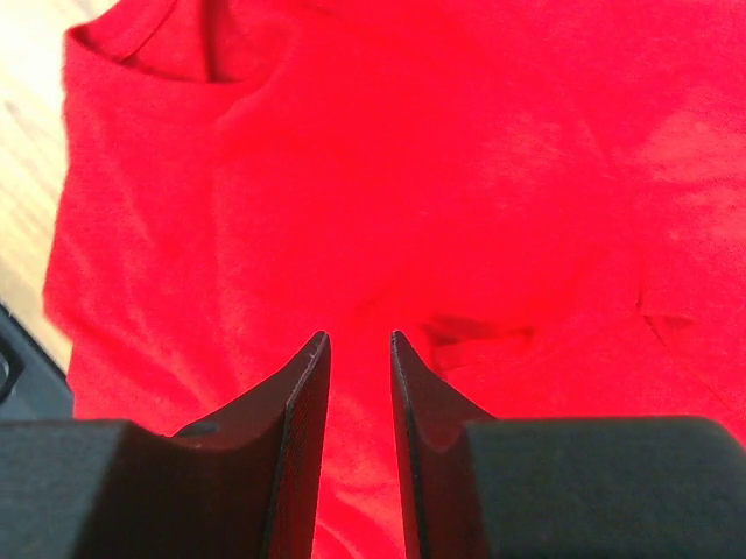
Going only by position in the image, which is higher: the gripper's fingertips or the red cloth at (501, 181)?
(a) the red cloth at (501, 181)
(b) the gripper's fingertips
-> a
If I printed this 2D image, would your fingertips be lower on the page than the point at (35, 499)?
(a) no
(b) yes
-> a
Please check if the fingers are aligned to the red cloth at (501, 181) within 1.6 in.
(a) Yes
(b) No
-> b
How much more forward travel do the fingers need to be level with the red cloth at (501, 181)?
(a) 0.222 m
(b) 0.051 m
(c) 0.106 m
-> b
